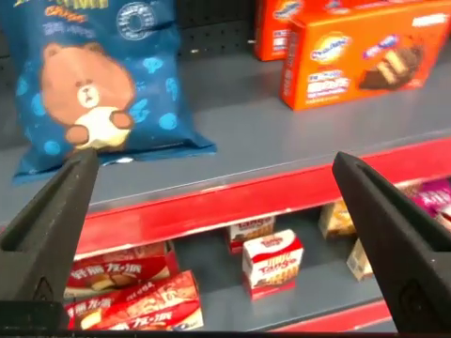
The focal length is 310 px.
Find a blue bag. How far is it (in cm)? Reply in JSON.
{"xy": [100, 80], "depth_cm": 25.3}
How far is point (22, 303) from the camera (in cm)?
6.1
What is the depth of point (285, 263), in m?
0.523
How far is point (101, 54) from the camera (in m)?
0.258
